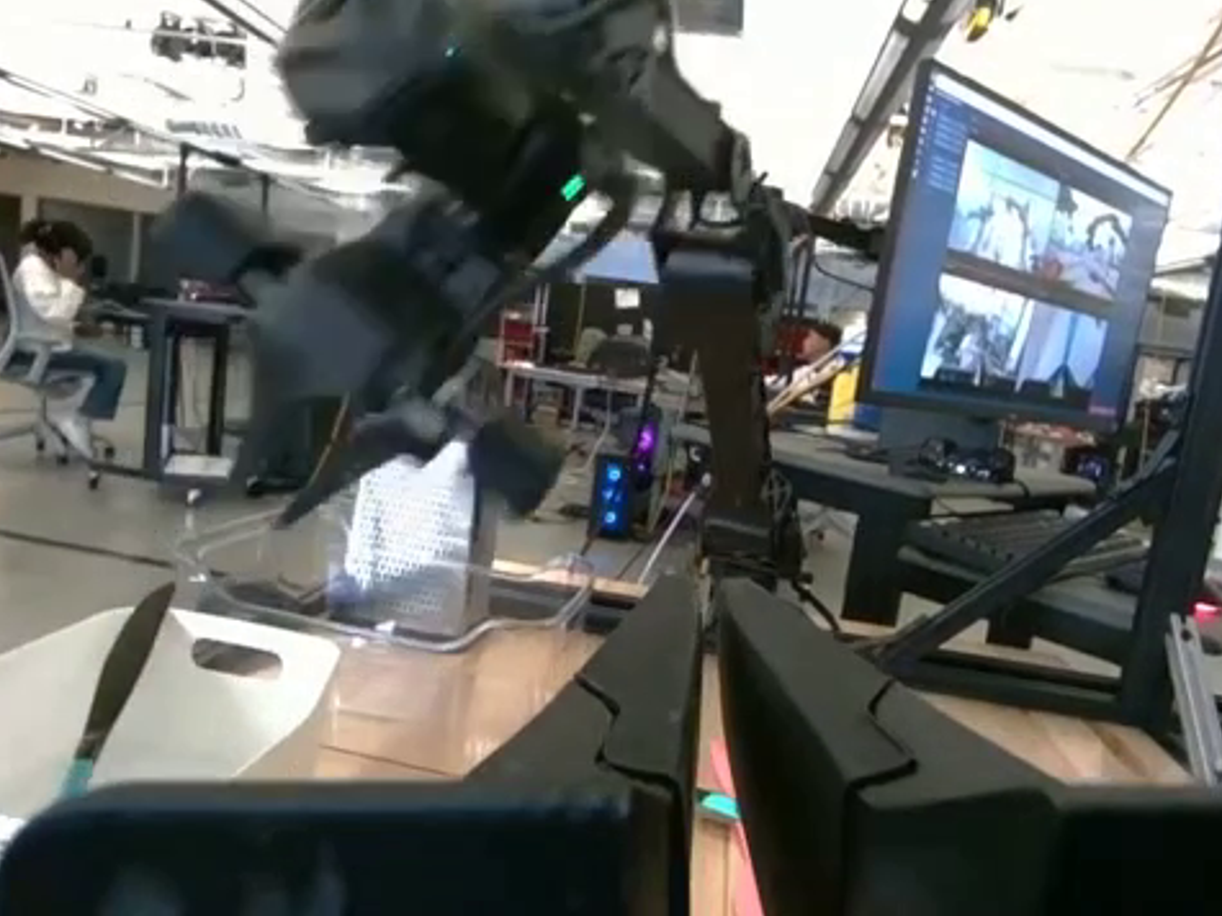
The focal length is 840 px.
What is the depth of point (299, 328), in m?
0.341
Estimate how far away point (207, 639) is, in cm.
46.7
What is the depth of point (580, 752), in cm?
6.2
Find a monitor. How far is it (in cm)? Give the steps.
Position in the image: (1025, 227)
Opposite edges: (986, 416), (1047, 123)
Span in the image = sqrt((1047 - 986)**2 + (416 - 123)**2) = 299 px
Actual span ~ 36.5 cm
Depth = focal length * actual span / span in the image = 840 * 36.5 / 299 = 102.5 cm
